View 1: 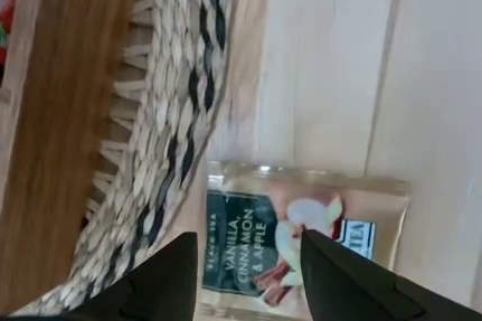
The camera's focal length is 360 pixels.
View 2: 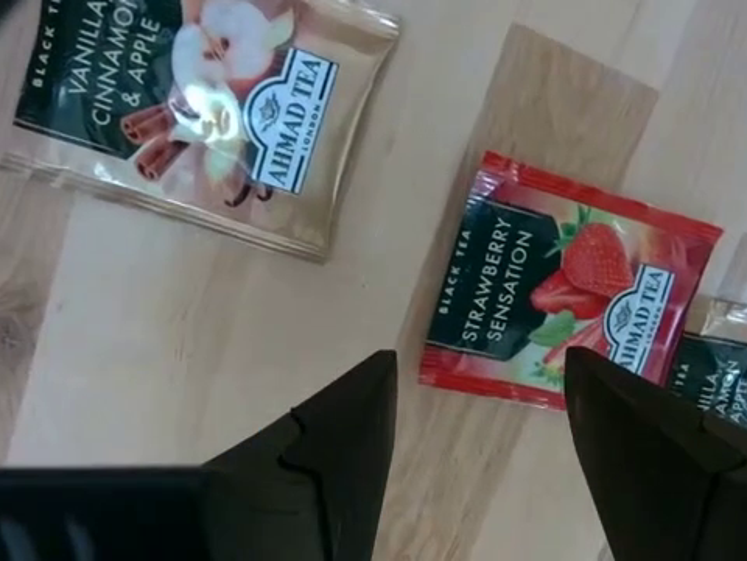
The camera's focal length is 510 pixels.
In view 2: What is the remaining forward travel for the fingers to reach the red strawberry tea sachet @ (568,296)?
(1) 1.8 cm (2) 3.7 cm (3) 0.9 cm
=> 2
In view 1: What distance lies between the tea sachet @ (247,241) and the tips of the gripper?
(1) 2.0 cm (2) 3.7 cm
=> 2
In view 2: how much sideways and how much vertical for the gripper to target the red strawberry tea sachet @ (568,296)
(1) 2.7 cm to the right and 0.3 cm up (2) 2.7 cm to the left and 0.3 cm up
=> 1
